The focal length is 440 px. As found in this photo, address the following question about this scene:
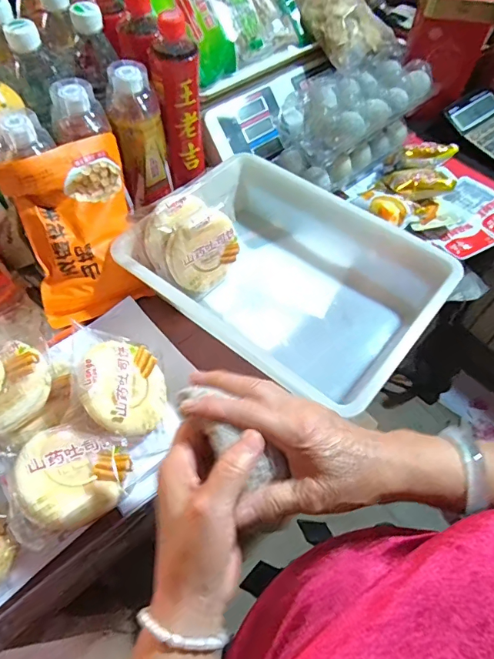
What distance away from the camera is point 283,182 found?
59.3 centimetres

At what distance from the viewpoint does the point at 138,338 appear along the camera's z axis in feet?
1.736

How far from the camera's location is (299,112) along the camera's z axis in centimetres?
63.6

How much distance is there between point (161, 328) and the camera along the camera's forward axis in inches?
21.14

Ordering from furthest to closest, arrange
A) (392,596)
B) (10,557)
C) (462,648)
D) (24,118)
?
(24,118) → (10,557) → (392,596) → (462,648)

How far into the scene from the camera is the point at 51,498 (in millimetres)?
375

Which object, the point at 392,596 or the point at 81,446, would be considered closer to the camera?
the point at 392,596

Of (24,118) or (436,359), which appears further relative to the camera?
(436,359)

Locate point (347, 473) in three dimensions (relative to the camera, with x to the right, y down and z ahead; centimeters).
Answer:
(6.5, 9.2, 28.5)

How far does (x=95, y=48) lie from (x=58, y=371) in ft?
1.276

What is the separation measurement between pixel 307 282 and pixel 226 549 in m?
0.375

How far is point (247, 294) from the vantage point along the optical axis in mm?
561

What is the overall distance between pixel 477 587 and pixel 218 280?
1.354 feet

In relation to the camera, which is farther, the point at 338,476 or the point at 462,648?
the point at 338,476

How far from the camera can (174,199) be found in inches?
20.17

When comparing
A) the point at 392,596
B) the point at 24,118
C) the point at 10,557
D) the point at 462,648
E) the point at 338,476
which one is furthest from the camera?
the point at 24,118

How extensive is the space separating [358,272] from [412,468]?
1.072 ft

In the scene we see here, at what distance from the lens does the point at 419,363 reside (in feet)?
4.447

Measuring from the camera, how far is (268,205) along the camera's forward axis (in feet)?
2.041

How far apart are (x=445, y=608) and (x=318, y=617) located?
87 millimetres

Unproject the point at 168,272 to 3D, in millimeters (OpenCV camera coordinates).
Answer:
(-92, -66, 514)

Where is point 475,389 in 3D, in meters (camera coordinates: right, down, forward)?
(0.685, 0.181, 1.324)

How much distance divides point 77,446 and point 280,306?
0.280m
